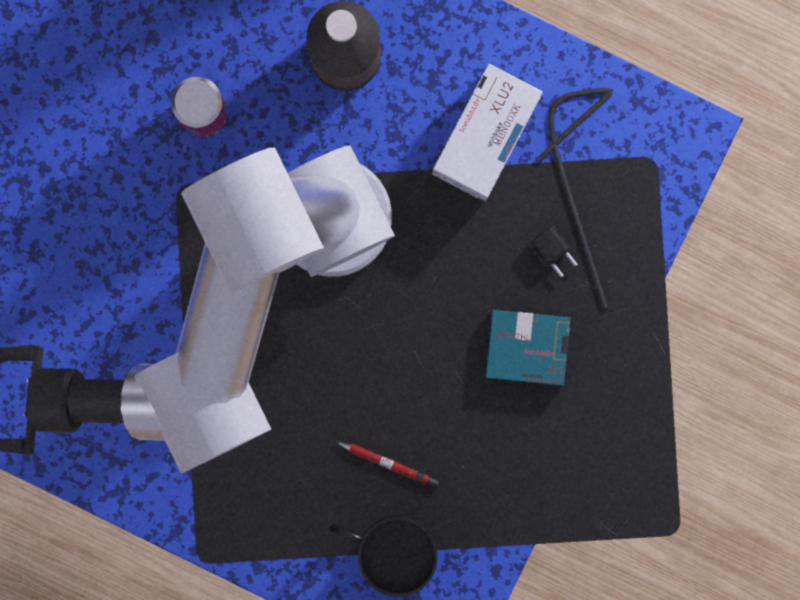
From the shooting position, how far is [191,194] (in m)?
3.352

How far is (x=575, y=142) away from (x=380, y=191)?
221 millimetres

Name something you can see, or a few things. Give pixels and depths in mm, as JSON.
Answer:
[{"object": "box", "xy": [487, 132], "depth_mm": 3809}, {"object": "bottle", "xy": [344, 45], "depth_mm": 3642}]

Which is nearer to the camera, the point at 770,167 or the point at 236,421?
the point at 236,421

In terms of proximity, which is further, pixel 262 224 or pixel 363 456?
pixel 363 456

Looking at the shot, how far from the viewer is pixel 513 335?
12.644 ft

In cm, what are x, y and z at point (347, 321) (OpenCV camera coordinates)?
(-5.7, 2.3, 388.2)

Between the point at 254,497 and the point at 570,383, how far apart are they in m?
0.362

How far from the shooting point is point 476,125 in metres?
3.810

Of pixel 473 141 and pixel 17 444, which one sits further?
pixel 473 141

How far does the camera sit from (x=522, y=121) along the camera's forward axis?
381.0cm

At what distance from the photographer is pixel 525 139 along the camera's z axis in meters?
3.890

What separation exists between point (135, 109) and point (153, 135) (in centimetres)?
3.4

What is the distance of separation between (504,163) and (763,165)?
950 millimetres

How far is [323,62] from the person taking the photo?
369.6 cm

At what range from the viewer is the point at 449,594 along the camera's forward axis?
3872 millimetres

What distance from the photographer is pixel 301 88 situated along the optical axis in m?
3.892

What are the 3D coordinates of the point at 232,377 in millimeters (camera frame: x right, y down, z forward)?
(-160, 74, 3447)
